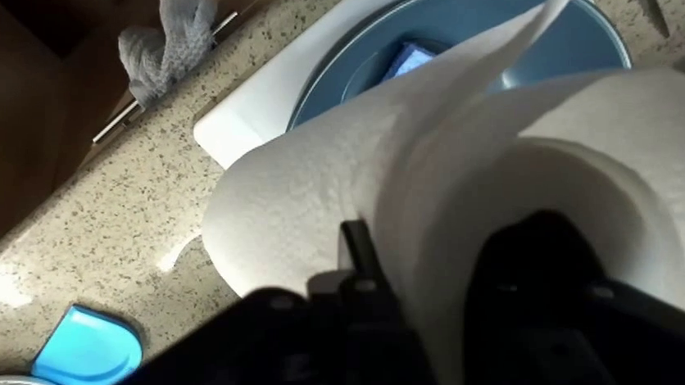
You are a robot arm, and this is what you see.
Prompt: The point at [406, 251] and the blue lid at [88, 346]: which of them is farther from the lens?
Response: Between the point at [406, 251] and the blue lid at [88, 346], the more distant from the lens is the blue lid at [88, 346].

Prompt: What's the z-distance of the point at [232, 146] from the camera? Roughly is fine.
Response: The photo places the point at [232, 146] at a depth of 56 cm.

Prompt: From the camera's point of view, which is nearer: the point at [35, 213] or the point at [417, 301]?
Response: Of the two, the point at [35, 213] and the point at [417, 301], the one nearest the camera is the point at [417, 301].

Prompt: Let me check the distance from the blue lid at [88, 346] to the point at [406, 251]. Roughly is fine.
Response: The segment joining the blue lid at [88, 346] and the point at [406, 251] has a length of 59 cm.

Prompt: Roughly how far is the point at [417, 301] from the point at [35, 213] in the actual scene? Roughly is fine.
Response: The distance from the point at [417, 301] to the point at [35, 213] is 52 cm.

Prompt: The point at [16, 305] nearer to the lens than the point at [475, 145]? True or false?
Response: False.

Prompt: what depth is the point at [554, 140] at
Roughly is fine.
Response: The depth at the point at [554, 140] is 16 cm.

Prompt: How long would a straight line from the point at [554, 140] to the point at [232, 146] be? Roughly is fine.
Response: Taking depth into account, the point at [554, 140] and the point at [232, 146] are 43 cm apart.

